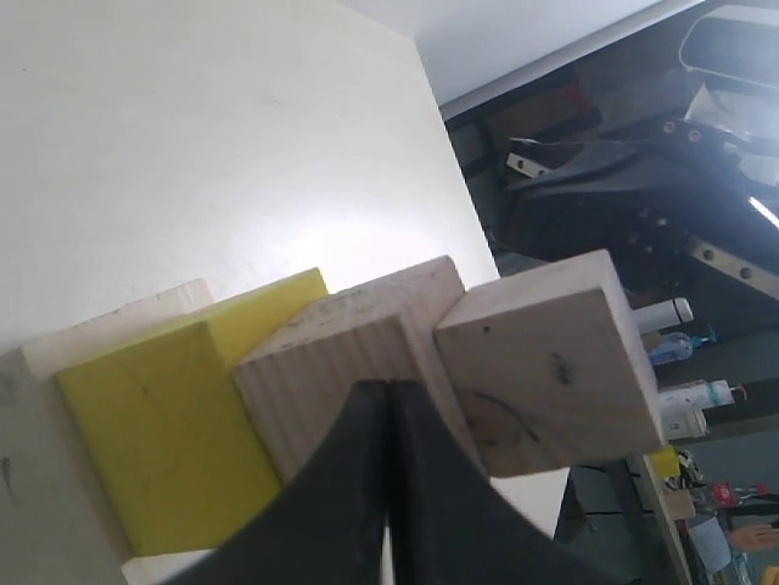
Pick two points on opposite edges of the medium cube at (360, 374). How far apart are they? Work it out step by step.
Actual size ≈ 5.2 cm
Edges: (239, 388), (442, 366)
Apparent size = sqrt((442 - 239)^2 + (388 - 366)^2) = 204 px
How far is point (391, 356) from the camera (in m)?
0.14
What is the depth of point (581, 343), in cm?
13.0
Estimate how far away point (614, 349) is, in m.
0.13
